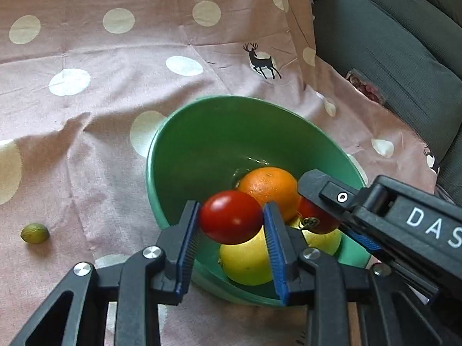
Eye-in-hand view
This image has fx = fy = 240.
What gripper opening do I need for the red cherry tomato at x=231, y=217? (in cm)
I'd estimate 2.9cm.
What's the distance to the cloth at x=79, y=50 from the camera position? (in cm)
31.5cm, roughly.
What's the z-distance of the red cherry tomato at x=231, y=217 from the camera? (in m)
I'd estimate 0.108m.
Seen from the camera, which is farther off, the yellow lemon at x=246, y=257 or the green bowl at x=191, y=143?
The green bowl lies farther out.
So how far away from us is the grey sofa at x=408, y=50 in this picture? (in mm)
About 522mm.
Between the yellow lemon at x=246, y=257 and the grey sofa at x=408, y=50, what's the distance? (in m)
I get 0.727m.
